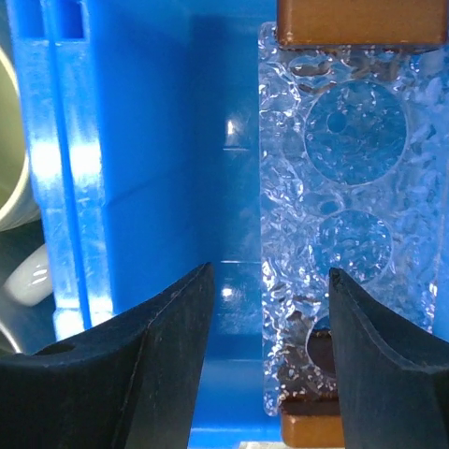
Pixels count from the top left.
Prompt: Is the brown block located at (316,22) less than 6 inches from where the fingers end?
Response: Yes

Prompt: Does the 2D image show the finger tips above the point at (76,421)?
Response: Yes

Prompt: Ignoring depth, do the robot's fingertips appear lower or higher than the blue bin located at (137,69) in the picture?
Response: Lower

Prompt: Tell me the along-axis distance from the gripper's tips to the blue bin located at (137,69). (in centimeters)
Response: 5 centimeters

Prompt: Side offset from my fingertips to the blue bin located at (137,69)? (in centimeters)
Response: 5 centimeters to the left

